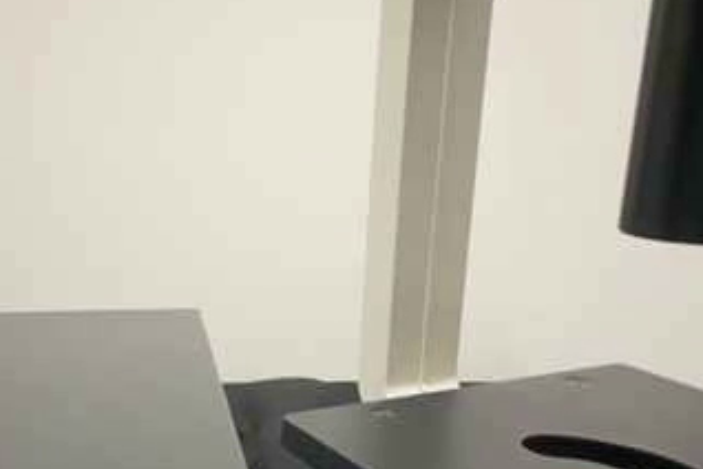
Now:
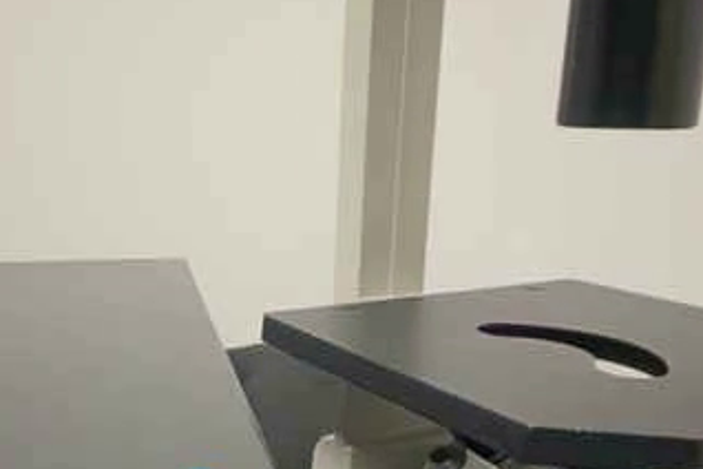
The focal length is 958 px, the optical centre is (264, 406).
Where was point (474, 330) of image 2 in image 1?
[518, 447]
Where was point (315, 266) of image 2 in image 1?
[333, 299]
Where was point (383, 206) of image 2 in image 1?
[414, 287]
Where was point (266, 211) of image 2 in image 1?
[284, 243]
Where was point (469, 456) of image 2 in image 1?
out of view
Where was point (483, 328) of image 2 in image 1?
[528, 443]
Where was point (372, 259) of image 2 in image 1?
[401, 348]
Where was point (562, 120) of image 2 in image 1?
[626, 227]
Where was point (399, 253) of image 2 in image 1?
[430, 336]
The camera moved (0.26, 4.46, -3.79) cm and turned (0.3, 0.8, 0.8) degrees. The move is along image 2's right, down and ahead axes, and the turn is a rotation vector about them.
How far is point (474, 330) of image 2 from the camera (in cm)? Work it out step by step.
Match in image 1: (518, 447)
Lens distortion: small
With the camera's turn undone = (518, 447) rotated by (-0.3, -0.8, -0.8) degrees = (504, 448)
Shift in y = 448 - 330 = 118 px
Pixels from centre = 448 - 406 = 42 px
Depth = (focal length × move down - pixels from centre × move ahead) / shift = (958 × 4.46 - 42 × (-3.79)) / 118 = (4272.68 - (-159.18)) / 118 = 4431.86 / 118 = 37.6 cm
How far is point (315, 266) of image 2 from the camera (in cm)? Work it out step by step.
Match in image 1: (333, 299)
Lens distortion: small
With the camera's turn undone = (333, 299) rotated by (-0.3, -0.8, -0.8) degrees = (318, 303)
Shift in y = 303 - 266 = 37 px
Pixels from centre = 303 - 406 = -103 px
Depth = (focal length × move down - pixels from centre × move ahead) / shift = (958 × 4.46 - (-103) × (-3.79)) / 37 = (4272.68 - 390.37) / 37 = 3882.31 / 37 = 104.9 cm
